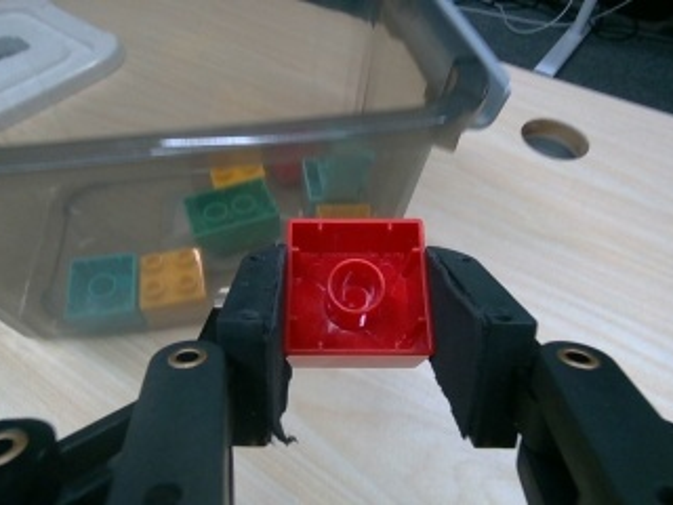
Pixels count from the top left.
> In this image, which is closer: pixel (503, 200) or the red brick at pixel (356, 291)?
The red brick at pixel (356, 291).
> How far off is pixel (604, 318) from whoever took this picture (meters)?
0.254 meters.
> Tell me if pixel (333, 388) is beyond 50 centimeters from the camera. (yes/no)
No.
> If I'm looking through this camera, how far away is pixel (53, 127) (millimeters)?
269 millimeters.
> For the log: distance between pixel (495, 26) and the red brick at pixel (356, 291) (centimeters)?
202.7 centimeters.
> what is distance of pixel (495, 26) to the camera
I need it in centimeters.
181.2 centimeters.
